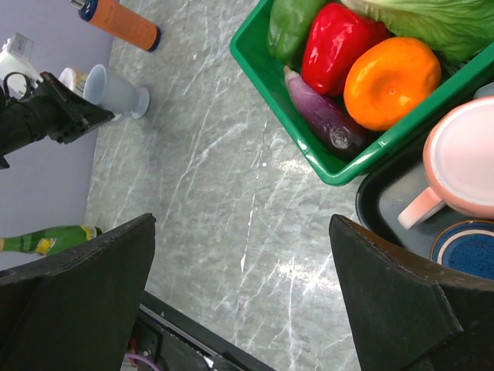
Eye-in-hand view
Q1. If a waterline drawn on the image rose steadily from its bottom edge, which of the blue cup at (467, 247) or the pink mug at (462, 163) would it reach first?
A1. the blue cup

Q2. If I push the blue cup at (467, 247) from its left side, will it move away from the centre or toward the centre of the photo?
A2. away from the centre

